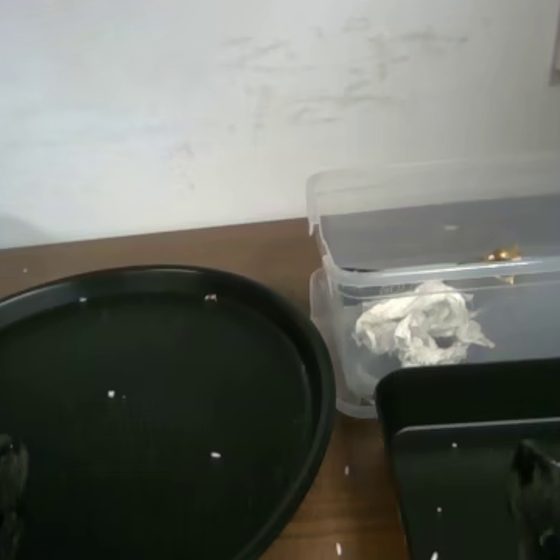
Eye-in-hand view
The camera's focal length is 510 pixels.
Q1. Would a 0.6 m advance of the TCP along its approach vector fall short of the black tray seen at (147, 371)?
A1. no

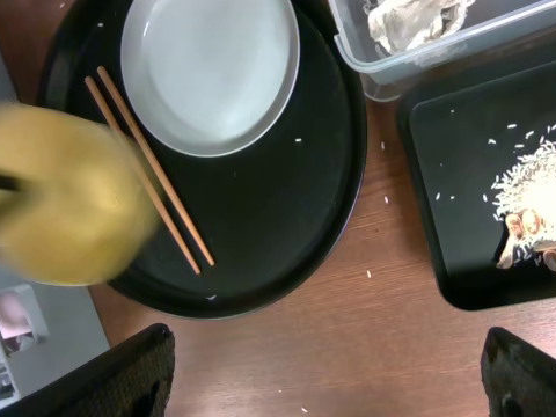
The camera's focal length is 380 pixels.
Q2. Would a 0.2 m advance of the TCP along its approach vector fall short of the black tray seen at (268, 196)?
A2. yes

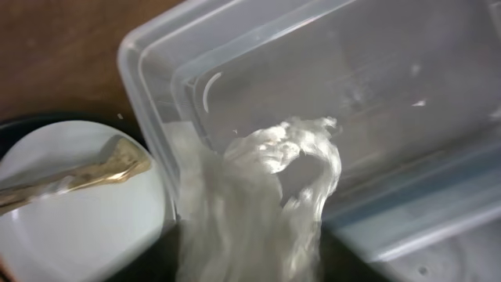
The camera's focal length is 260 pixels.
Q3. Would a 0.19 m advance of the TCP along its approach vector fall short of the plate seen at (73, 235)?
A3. no

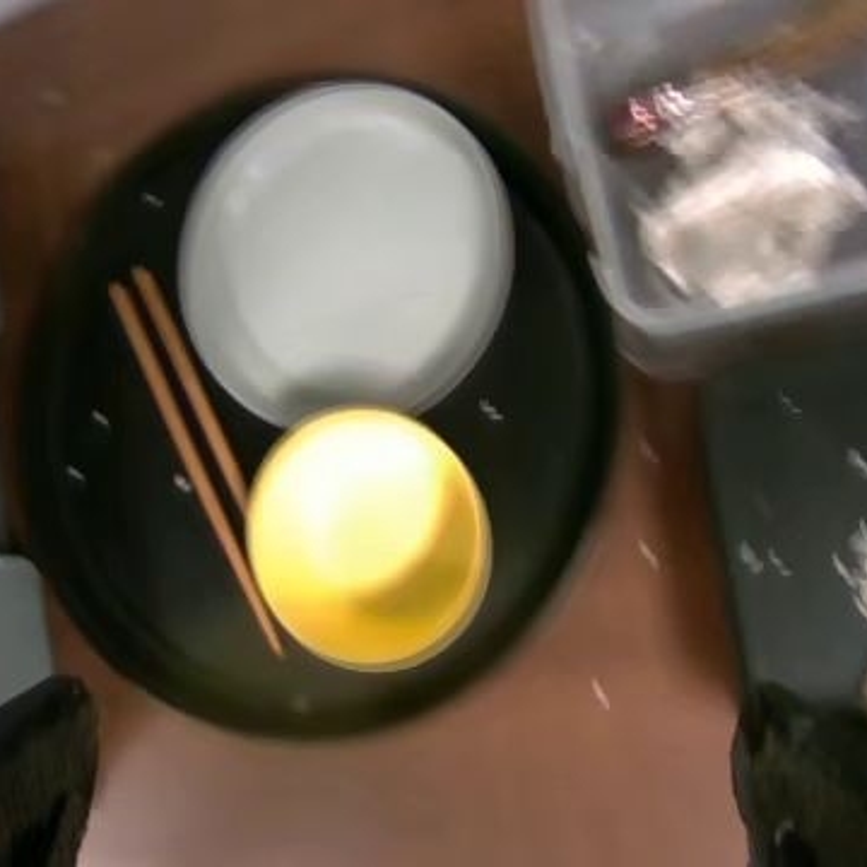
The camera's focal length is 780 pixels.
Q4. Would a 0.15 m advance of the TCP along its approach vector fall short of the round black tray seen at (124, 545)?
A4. yes

